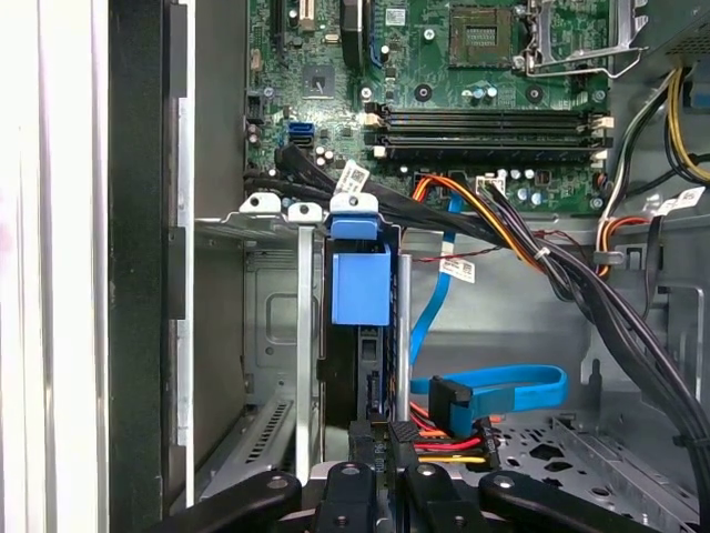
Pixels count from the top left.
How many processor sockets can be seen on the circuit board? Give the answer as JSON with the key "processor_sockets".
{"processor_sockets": 1}
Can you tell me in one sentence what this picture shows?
It shows the inside of an open computer case, with a green motherboard at the top, bundles of cables, a blue plastic latch in the middle and a black gripper reaching in from the bottom.
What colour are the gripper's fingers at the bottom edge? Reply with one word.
Black
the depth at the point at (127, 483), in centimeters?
14.8cm, roughly.
